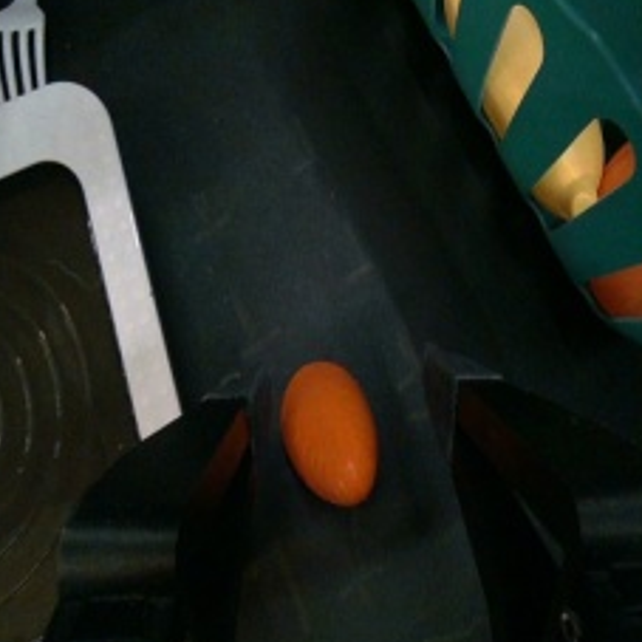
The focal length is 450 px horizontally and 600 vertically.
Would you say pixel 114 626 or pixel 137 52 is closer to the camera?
pixel 114 626

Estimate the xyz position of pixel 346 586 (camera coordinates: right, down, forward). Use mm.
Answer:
(9, 71, 158)

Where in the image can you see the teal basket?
(527, 74)

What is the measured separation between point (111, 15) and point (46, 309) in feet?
0.345

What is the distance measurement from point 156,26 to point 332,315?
0.121 metres

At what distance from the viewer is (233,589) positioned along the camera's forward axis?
105mm

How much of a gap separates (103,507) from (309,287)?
11.1 centimetres

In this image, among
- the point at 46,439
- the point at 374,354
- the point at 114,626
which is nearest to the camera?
the point at 114,626

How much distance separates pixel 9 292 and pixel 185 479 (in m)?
0.106

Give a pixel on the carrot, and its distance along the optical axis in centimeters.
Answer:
(329, 431), 14.4 centimeters

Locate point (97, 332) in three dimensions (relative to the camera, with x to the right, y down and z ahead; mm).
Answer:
(-73, 3, 145)

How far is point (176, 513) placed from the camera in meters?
0.073

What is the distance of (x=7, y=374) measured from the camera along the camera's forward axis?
0.144m

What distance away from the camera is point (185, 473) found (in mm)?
83

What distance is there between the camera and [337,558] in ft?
0.522

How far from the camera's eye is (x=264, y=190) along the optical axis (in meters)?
0.180

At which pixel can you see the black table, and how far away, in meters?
(275, 216), 0.179 meters

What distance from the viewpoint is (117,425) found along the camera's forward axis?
5.57 inches

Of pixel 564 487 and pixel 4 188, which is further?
pixel 4 188

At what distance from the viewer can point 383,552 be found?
16.0 cm
